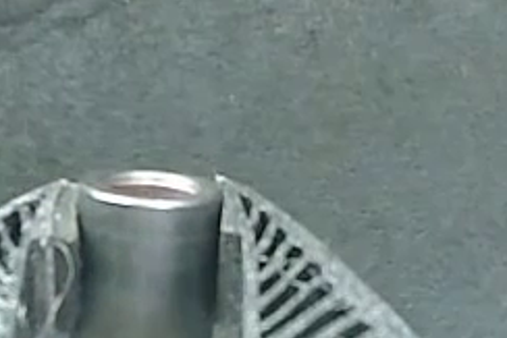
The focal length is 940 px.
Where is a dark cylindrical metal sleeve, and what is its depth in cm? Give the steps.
Position in the image: (150, 224)
Opposite edges: (78, 320), (211, 329)
Span in the image = sqrt((211 - 78)**2 + (329 - 320)**2) = 133 px
Physical span ~ 1.7 cm
Depth = focal length * physical span / span in the image = 940 * 1.7 / 133 = 12.0 cm
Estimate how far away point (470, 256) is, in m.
0.227
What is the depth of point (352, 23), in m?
0.257
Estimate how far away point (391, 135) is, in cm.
24.3
